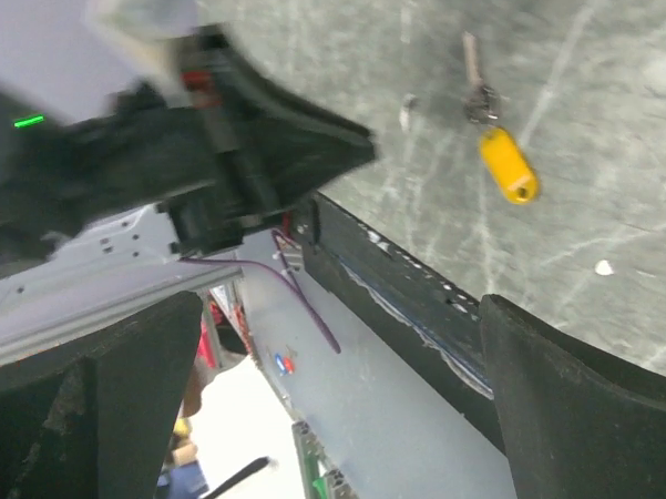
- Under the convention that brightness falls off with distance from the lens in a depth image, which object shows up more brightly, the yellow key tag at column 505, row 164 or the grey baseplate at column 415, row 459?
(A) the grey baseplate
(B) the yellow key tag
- (B)
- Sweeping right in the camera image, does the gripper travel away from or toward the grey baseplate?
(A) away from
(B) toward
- (B)
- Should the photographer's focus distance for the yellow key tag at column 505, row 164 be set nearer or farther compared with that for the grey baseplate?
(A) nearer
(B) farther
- (A)
